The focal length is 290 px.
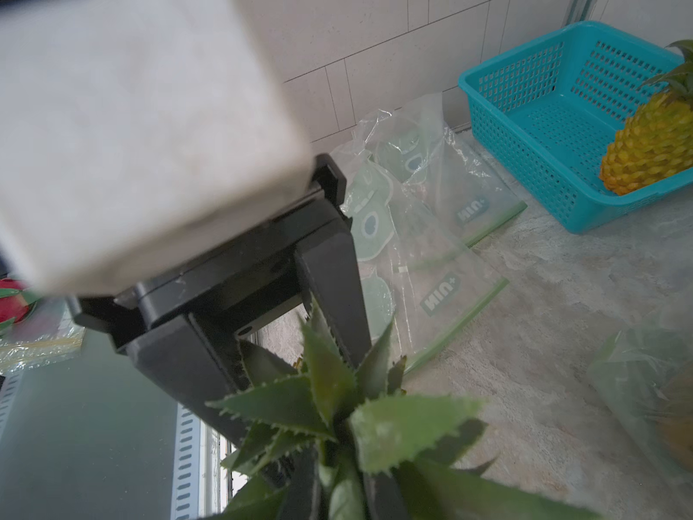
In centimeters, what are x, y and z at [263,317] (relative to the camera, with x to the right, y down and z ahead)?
(-3.7, 2.4, 12.8)

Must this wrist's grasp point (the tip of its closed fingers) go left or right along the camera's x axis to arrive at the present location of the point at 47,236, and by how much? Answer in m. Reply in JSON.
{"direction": "left", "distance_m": 0.039}

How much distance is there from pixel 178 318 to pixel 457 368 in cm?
37.9

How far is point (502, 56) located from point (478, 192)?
23.5cm

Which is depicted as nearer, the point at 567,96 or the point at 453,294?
the point at 453,294

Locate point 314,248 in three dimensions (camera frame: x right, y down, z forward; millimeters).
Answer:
(-13, -4, 111)

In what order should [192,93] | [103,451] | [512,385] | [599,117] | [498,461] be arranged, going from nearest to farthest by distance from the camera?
[192,93], [498,461], [512,385], [103,451], [599,117]

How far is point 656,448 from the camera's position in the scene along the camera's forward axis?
1.004 ft

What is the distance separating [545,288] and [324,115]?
50.8 centimetres

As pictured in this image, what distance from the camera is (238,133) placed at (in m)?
0.04

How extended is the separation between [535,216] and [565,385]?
251 millimetres

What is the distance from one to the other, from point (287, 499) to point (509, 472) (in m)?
0.37

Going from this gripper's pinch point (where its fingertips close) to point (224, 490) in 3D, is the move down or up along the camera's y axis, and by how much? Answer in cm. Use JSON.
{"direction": "down", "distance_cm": 23.1}

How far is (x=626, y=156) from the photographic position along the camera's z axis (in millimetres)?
428

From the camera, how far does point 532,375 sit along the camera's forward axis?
36.9 cm

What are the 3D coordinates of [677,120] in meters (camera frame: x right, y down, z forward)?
(0.402, -0.158, 0.376)

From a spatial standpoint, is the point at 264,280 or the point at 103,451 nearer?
the point at 264,280

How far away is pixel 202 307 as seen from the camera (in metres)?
0.10

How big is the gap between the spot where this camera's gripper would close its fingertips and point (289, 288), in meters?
0.06

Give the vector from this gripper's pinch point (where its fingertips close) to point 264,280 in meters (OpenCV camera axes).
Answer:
(-0.032, -0.048, 0.024)

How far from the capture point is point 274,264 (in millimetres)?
114

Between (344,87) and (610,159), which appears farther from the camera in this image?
(344,87)

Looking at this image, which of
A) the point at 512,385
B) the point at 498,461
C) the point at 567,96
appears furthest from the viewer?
the point at 567,96

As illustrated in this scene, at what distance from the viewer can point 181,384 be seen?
3.84 inches

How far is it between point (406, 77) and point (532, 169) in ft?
1.00

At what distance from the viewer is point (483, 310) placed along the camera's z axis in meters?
0.43

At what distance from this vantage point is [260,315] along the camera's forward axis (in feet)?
0.41
